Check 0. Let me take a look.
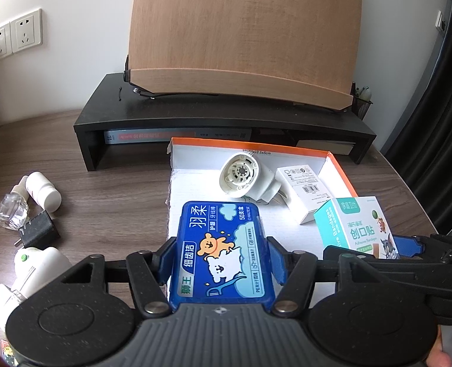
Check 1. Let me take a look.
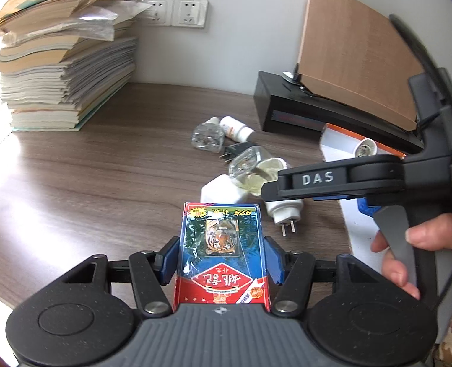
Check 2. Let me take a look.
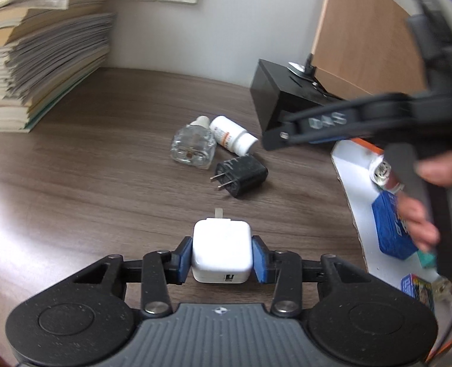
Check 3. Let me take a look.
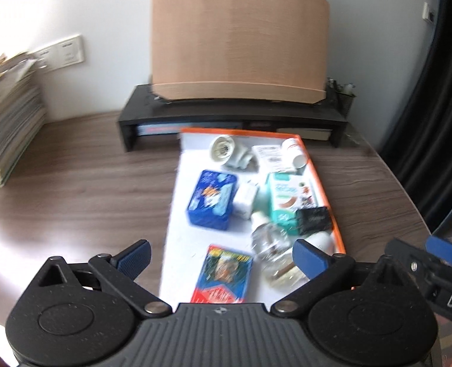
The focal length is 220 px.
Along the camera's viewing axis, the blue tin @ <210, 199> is 11.9 in out.
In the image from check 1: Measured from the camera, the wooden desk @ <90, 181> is 9.8 in away.
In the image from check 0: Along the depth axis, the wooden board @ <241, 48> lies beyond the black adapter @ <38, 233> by 4.4 in.
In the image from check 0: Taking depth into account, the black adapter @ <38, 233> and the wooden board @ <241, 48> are 13.7 in apart.
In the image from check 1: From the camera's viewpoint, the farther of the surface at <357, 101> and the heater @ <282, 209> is the surface at <357, 101>.
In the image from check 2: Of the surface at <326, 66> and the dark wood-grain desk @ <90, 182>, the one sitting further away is the surface at <326, 66>.
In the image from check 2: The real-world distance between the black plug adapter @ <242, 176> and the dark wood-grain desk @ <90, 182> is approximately 5.9 in.
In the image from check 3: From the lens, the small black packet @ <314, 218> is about 10.5 in away.
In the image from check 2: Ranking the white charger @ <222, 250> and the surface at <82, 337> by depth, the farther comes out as the white charger @ <222, 250>.
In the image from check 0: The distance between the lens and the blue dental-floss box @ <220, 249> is 5.0 in.
